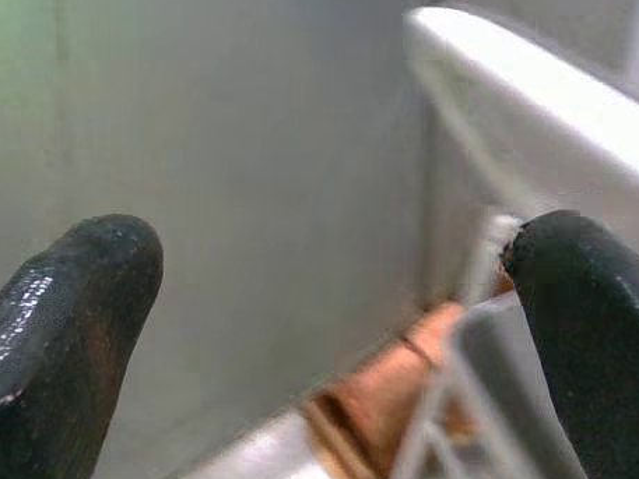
The point at [354, 429] is how far from the camera? 83.8 centimeters.
Work out how far the point at [564, 275] is from the camera's viewpoint. Around 8.6 centimeters.
Length of the straight line joining the point at [123, 243] and the point at [72, 260]? 1.1 centimeters or so.
Depth to the point at [374, 335], please. That's 82.4 centimeters.
The point at [123, 243] closer than 20 centimeters to the lens? True or false? True.
Depth reading at the point at [72, 260]? Close to 7.5 centimeters.
